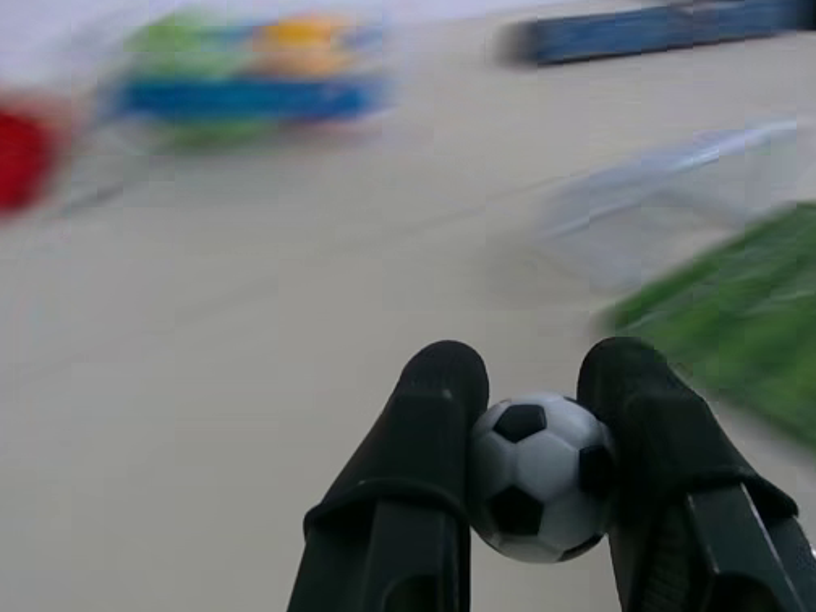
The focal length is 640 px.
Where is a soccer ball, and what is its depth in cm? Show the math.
Pixel: (535, 476)
Edges: (537, 563), (546, 394)
Apparent size = √((546 - 537)² + (563 - 394)²) = 169 px
Actual size ≈ 2.1 cm
Depth = focal length × actual size / apparent size = 640 × 2.1 / 169 = 8.0 cm
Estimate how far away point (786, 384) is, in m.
0.239
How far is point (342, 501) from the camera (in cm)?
6.2
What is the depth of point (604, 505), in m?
0.076
